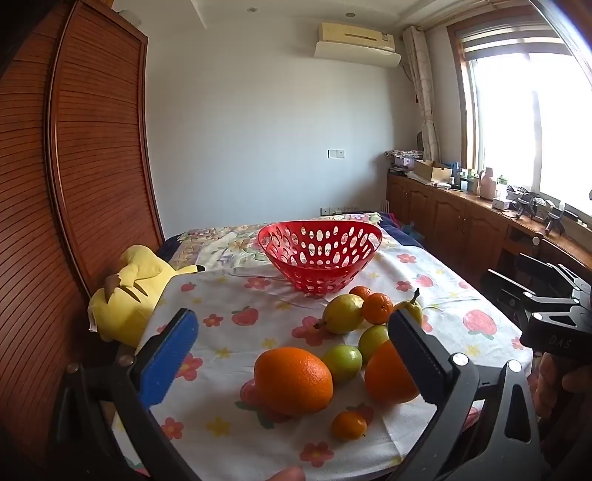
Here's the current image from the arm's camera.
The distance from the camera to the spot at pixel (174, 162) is 190.6 centimetres.
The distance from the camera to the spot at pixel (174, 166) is 192.1 centimetres.
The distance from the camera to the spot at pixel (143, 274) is 61.1 centimetres.
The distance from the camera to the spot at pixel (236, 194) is 214.3 centimetres.
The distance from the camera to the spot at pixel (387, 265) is 50.6 centimetres.
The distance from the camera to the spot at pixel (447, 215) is 142.5 centimetres.
